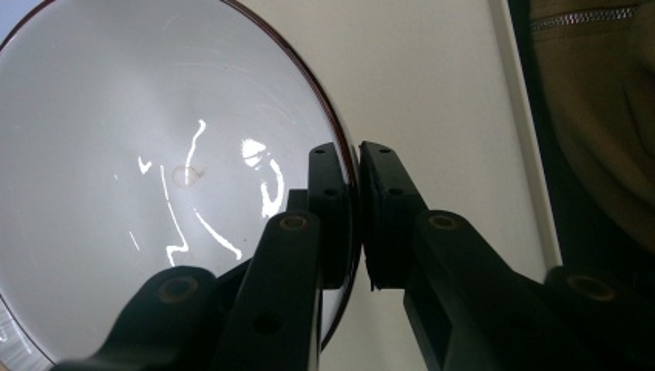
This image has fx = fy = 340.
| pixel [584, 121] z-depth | 8.7 inches |
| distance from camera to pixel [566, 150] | 9.4 inches |
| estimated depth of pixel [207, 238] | 6.7 inches |
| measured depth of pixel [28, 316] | 6.4 inches |
